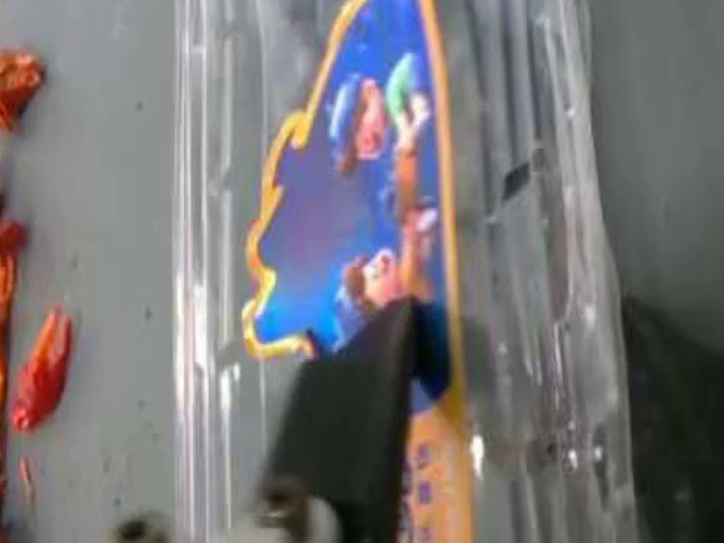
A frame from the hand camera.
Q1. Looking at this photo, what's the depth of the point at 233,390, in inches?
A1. 7.6 inches.

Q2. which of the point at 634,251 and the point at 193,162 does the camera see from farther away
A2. The point at 193,162.

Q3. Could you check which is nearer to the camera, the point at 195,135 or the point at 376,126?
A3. The point at 376,126.

